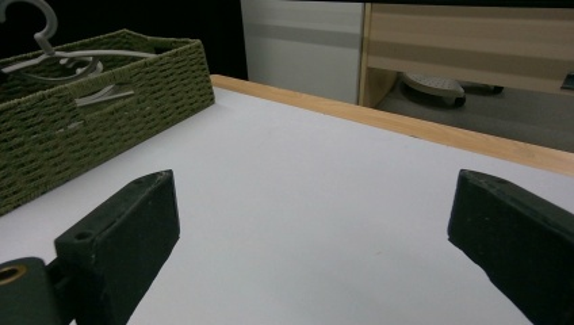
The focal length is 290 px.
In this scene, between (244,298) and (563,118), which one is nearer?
(244,298)

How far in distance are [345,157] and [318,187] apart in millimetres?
72

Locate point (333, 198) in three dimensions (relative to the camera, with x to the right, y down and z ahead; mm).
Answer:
(56, 41, 343)

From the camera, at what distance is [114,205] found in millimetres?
69

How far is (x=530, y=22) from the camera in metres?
1.050

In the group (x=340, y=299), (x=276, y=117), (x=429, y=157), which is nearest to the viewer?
(x=340, y=299)

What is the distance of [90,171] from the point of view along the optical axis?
0.420m

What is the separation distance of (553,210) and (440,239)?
0.245 m

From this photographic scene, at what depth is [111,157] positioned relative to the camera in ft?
1.448

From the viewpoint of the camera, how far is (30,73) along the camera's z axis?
53.3 cm

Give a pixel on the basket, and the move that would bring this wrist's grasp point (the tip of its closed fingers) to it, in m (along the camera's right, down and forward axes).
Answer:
(102, 115), offset (-0.271, -0.076, 0.304)

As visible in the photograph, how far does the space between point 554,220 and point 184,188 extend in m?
0.364

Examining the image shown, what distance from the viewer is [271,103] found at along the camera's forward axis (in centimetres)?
55.7

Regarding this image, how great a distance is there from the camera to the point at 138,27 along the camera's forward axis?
1.241 metres

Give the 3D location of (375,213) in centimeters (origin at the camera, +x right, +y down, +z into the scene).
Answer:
(9.8, 5.4, 31.9)

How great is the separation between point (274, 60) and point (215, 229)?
1586 mm

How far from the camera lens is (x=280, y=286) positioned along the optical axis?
25.8 cm

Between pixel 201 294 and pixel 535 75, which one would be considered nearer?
pixel 201 294
